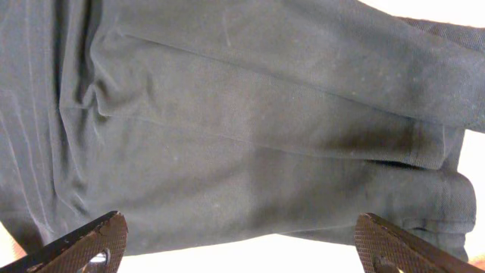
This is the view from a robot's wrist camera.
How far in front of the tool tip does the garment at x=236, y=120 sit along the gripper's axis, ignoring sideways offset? 0.141 m.
